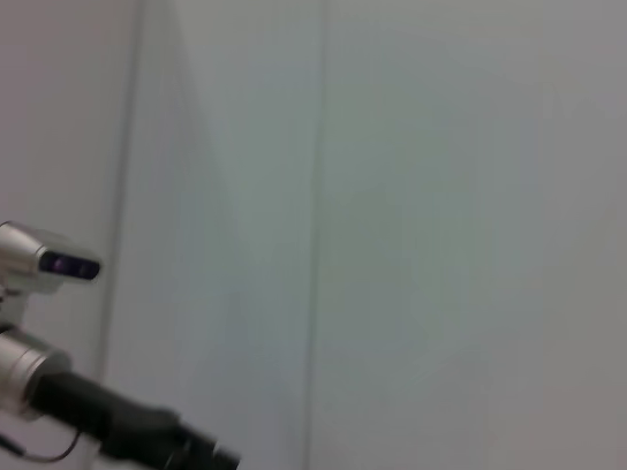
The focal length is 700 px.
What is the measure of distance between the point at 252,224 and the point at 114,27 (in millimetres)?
461

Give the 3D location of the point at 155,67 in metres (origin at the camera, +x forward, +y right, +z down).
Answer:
(0.962, -0.215, -0.227)

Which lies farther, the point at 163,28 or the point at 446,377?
the point at 163,28

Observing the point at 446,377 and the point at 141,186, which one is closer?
the point at 446,377

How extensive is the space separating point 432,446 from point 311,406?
13.4 centimetres

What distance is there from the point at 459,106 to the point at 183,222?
0.390 meters

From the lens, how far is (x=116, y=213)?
3.138ft

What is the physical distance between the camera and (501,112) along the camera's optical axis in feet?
1.725

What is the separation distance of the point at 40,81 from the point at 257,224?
40.0 cm

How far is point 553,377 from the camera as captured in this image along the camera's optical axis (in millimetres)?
449

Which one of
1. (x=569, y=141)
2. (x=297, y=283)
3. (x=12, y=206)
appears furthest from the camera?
(x=12, y=206)

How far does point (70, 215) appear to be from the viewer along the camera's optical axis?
0.922m

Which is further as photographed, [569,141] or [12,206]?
[12,206]

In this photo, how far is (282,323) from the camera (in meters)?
0.656

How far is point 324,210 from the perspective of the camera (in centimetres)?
64.6

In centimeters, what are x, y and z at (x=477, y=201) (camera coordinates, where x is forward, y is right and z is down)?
(52.3, 12.4, -2.6)

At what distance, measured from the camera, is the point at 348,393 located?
0.574 metres

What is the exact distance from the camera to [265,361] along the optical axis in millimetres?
662

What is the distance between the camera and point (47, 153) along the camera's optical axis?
91.0 centimetres

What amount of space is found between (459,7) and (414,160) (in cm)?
13.0

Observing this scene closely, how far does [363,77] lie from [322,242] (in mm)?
156

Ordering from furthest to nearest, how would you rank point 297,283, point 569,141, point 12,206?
point 12,206 > point 297,283 > point 569,141

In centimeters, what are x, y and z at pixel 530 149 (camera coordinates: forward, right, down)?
(50.2, 15.6, -6.2)
